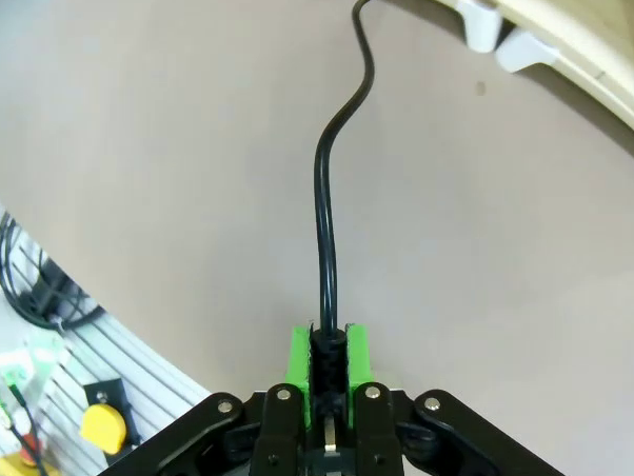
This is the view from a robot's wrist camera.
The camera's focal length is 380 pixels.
Seen from the camera, the shelf @ (614, 50) lies at a depth of 25.4 cm.
In camera coordinates, pixel (249, 162) has a depth of 31.8 cm.
The scene depth at pixel (329, 377) is 13.0 cm.
In camera coordinates, pixel (442, 66) has a depth of 32.7 cm.
From the viewpoint of this photo, pixel (539, 67) is 32.4 cm away.
